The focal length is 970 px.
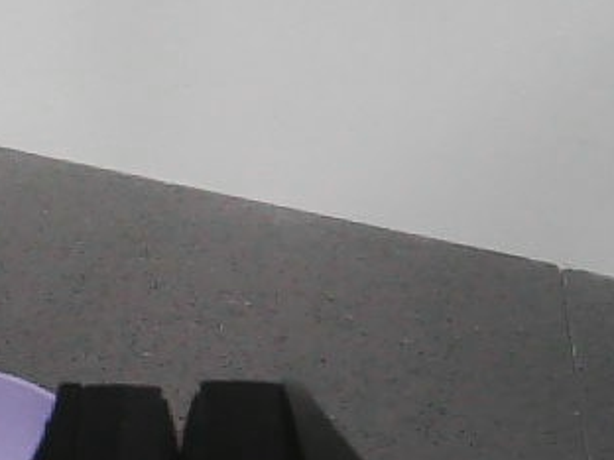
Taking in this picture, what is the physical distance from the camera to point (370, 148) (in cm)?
66.4

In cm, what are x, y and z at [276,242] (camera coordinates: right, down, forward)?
(-2.0, 0.9, 64.1)

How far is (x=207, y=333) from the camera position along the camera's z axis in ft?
1.742

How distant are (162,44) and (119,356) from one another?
0.832 ft

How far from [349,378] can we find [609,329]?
0.179 metres

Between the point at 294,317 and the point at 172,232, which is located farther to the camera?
the point at 172,232

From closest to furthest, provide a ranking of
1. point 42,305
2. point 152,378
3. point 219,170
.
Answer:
point 152,378 → point 42,305 → point 219,170

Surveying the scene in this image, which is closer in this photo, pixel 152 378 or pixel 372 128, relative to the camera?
pixel 152 378

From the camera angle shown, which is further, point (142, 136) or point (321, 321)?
point (142, 136)

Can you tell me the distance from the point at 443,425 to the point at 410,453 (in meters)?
0.031

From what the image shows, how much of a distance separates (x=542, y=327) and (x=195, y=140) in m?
0.261

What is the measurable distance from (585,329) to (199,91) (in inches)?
11.36

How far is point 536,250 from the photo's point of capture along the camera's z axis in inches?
26.50

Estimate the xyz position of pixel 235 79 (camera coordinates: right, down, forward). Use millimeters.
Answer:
(-49, -103, 661)

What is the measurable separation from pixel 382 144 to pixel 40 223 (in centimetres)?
23.3

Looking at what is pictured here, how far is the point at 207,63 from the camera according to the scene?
661mm

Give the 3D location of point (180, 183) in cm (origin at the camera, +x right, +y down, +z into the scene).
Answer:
(-9.2, -3.3, 70.1)

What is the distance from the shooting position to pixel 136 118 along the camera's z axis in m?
0.687

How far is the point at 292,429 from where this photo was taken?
10.4cm

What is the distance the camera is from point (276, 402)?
0.109 meters

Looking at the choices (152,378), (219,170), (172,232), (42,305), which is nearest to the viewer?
(152,378)

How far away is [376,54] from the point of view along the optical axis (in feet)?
2.091

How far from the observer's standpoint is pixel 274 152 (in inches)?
26.71
